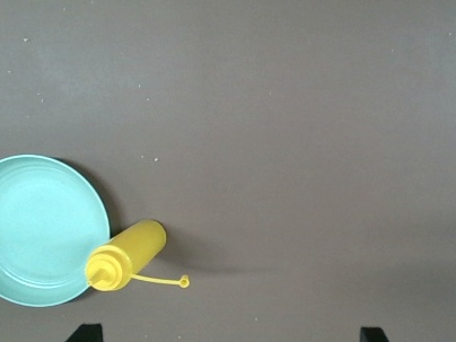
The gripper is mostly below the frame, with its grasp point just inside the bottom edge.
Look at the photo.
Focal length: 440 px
Question: How far should you strafe to line up with the yellow squeeze bottle @ [117, 261]? Use inches.
Answer: left: 5

